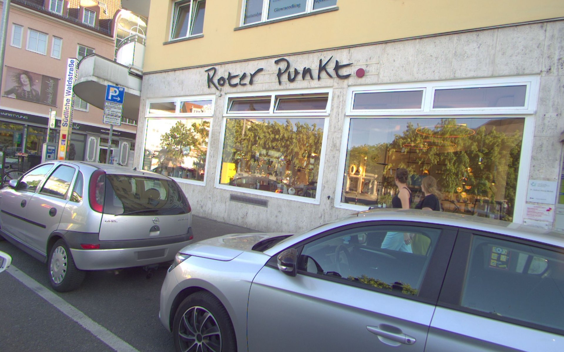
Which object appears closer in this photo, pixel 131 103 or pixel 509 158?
pixel 509 158

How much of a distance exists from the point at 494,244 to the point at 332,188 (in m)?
4.91

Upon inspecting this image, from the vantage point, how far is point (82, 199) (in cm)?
341

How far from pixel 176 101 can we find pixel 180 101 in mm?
149

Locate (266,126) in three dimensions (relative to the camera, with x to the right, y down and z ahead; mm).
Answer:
(-890, -2914, 15256)

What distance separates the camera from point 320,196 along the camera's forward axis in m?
6.65

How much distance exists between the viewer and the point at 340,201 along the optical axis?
21.0 ft

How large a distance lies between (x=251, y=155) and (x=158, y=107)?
396 inches

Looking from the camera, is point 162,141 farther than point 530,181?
Yes

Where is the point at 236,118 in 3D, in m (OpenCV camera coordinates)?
(-1.31, -1.74, 8.01)

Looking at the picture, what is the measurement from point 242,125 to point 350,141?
29.6ft

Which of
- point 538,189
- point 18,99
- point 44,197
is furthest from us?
point 18,99

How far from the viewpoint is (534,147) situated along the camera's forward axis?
4.75 metres

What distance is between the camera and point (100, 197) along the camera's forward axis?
3324 millimetres

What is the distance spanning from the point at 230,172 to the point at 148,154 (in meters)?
3.66

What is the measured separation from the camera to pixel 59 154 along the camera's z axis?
15544 millimetres

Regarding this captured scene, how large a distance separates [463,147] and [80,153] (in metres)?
27.0

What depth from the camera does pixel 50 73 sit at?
22.1 m

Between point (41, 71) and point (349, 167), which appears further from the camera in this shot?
point (41, 71)

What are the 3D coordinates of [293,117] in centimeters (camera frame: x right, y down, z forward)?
(25, -157, 706)

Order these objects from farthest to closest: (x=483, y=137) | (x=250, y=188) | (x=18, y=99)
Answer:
1. (x=18, y=99)
2. (x=483, y=137)
3. (x=250, y=188)

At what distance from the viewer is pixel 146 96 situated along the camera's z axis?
33.0ft

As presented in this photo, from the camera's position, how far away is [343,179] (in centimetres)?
639
